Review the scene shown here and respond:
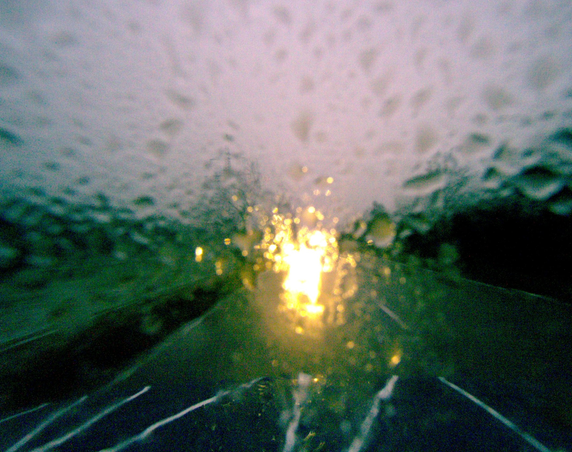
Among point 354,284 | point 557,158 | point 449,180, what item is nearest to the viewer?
point 354,284

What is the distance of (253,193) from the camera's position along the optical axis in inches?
1030

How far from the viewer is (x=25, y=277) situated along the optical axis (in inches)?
1820

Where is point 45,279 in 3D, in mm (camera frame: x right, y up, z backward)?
(-36400, -8281, -43032)

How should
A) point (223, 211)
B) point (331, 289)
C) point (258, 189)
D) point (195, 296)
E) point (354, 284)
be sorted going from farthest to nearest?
1. point (258, 189)
2. point (223, 211)
3. point (354, 284)
4. point (331, 289)
5. point (195, 296)

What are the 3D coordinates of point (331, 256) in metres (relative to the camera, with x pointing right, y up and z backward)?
(4.55, -3.00, -25.21)

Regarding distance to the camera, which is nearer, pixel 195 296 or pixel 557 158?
pixel 195 296

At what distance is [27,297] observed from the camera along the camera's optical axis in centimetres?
2618

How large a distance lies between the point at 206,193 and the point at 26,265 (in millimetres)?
49258

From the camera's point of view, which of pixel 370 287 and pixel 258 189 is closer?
pixel 370 287

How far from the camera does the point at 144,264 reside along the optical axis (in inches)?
2589

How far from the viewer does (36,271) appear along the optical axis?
5214cm

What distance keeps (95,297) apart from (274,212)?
1404 inches

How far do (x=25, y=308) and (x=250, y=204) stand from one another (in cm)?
1904

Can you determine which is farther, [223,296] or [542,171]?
[542,171]

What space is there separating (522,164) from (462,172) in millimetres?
18561

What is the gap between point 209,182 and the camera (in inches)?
988

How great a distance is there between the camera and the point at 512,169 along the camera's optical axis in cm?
1277

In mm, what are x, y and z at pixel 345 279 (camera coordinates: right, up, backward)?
(2549, -2258, -10840)

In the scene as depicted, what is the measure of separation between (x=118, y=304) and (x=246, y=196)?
1288 cm

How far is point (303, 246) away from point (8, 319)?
20767 millimetres

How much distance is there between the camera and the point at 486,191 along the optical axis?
15.3 meters

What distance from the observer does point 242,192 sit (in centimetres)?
2663
